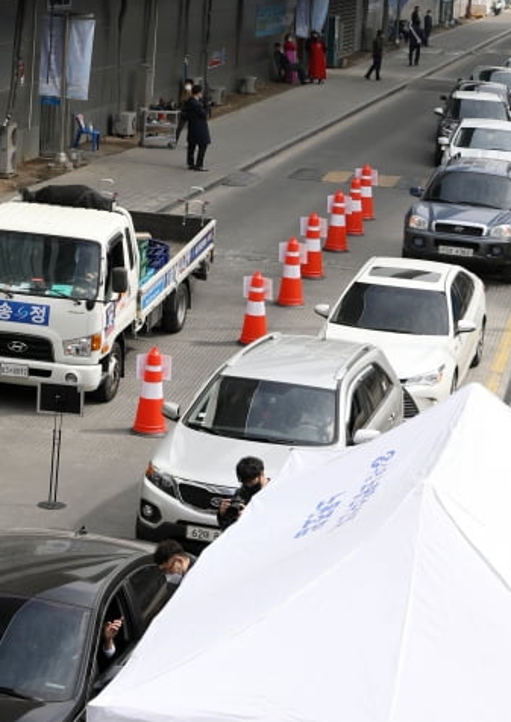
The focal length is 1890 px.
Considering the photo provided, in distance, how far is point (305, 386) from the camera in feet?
55.1

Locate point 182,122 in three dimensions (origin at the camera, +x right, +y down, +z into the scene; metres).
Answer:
(-1.58, -5.20, 41.02)

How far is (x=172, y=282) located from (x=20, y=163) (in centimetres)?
1341

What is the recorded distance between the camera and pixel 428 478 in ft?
32.6

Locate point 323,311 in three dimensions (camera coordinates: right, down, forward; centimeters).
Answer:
(79, -57, 2193)

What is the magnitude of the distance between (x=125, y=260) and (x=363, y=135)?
87.5ft

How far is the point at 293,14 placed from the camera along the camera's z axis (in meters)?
62.6

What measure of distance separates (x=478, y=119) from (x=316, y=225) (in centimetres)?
1307

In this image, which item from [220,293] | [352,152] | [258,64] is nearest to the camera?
[220,293]

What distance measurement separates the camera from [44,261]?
2064 centimetres

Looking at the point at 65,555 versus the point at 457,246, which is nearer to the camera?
the point at 65,555

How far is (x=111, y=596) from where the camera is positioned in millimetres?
11435

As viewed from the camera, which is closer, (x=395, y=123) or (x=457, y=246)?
(x=457, y=246)

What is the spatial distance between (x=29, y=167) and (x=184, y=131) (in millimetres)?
9648

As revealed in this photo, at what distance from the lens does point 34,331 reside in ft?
66.2

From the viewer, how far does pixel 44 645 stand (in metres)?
11.0

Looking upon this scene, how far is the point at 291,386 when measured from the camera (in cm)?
1679

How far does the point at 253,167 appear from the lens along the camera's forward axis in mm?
40212

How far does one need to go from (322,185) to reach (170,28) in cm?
1115

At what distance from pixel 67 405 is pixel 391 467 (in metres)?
6.93

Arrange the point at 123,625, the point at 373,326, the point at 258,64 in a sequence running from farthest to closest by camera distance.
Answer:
1. the point at 258,64
2. the point at 373,326
3. the point at 123,625

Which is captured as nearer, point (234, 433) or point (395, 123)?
point (234, 433)

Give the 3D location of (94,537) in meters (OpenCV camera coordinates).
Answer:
(-1.07, 1.17, 12.59)
